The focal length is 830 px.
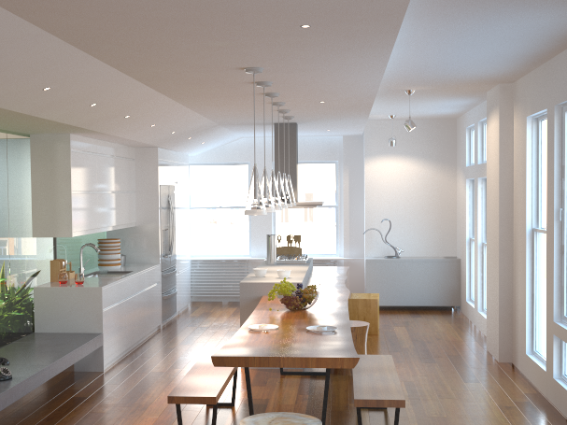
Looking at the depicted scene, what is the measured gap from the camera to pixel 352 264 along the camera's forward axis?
41.4 feet

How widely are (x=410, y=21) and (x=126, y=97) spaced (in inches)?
99.8

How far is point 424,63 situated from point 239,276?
660 centimetres

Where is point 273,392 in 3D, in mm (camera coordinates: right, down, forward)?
(-88, 1520, 6956)

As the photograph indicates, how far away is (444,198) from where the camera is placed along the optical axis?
1203 cm

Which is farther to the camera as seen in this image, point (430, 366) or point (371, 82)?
point (430, 366)

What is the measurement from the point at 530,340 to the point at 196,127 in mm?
4448

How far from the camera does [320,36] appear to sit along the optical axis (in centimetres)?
451

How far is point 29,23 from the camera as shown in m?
4.00

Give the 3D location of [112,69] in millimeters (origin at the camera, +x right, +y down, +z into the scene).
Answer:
(-1141, -953, 5502)

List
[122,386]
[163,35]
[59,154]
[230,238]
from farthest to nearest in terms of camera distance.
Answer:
[230,238] > [59,154] > [122,386] > [163,35]

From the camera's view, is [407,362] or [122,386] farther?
[407,362]

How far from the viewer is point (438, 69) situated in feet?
23.2

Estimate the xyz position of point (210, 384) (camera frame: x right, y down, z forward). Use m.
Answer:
(-0.50, 1.17, 5.61)

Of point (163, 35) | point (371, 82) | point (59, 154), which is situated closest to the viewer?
point (163, 35)

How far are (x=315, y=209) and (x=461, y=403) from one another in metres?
6.49

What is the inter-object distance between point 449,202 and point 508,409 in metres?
5.90

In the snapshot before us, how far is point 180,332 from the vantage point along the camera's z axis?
10028 millimetres

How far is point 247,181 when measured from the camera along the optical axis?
12909 mm

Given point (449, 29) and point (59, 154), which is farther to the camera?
point (59, 154)

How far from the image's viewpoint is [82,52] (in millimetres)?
4841

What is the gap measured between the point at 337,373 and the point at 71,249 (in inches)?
130

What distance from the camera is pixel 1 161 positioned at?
7136 millimetres
